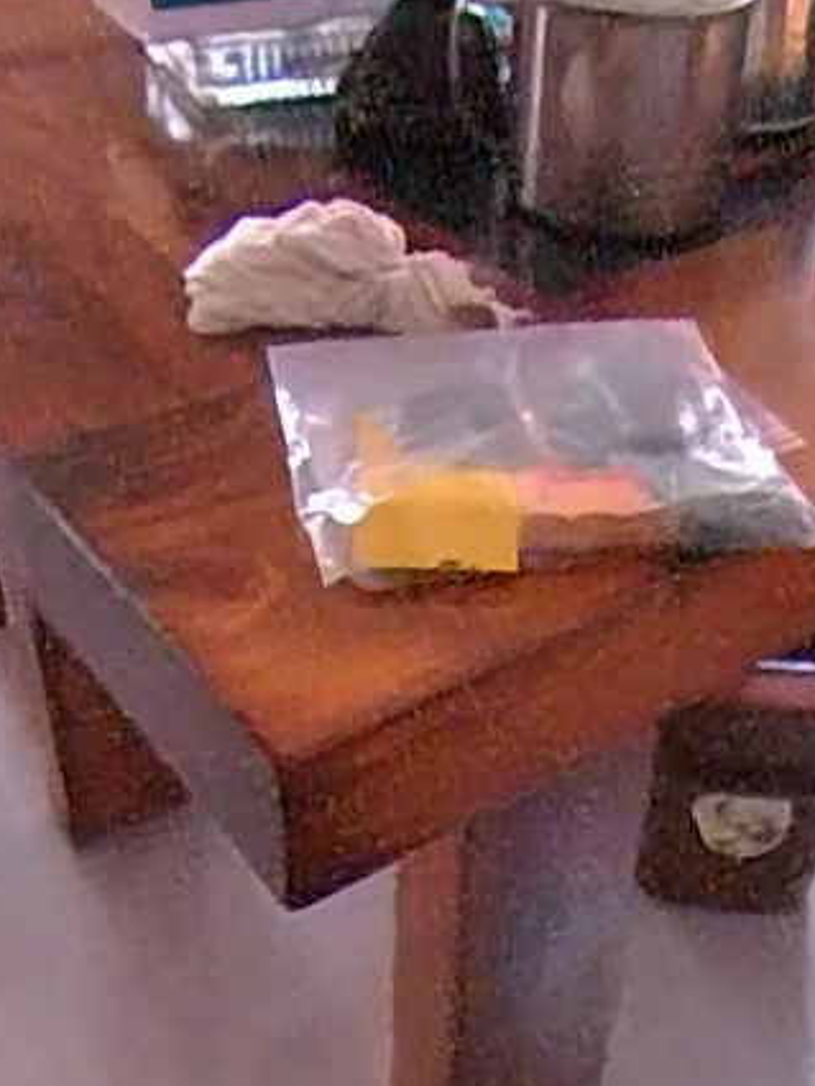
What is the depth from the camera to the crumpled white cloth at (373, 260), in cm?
60.4
